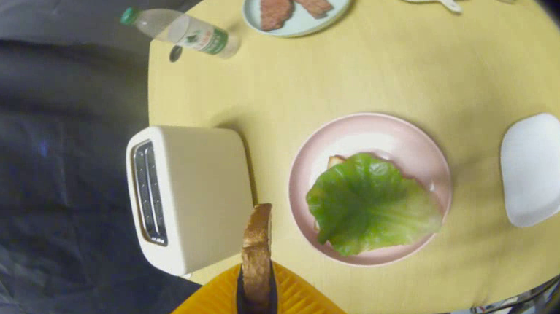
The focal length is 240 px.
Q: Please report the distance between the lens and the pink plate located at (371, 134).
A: 11.5 inches
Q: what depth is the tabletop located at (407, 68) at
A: 10.8 inches
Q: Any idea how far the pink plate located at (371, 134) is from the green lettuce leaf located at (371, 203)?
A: 3.9 inches
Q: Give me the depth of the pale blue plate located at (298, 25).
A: 13.5 inches
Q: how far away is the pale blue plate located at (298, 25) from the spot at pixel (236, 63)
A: 5.7 inches
